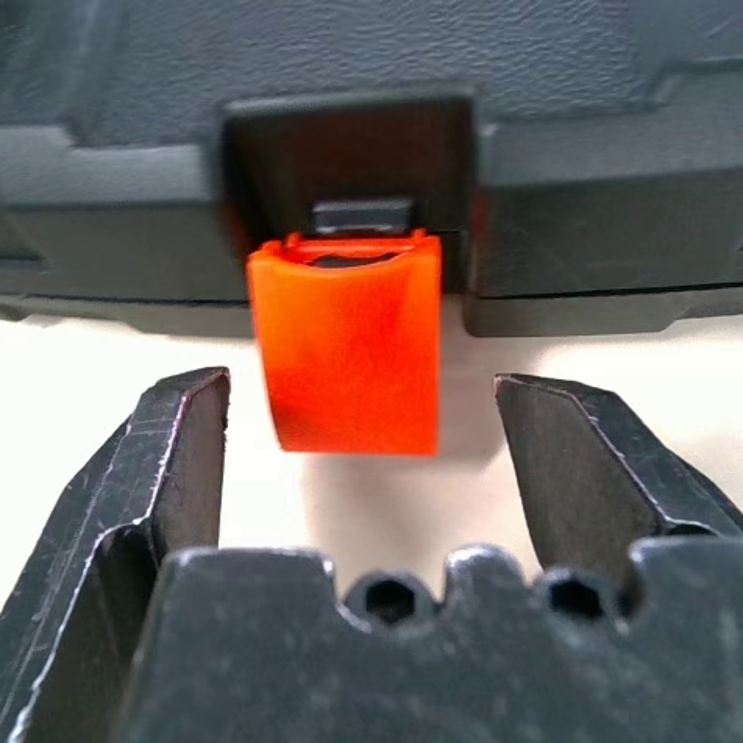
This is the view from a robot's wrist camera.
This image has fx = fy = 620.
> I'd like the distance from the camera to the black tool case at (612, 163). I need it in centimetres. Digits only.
7
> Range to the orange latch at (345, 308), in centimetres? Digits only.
9
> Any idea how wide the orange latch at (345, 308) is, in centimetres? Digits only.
3
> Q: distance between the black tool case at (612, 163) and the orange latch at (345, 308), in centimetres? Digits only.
4
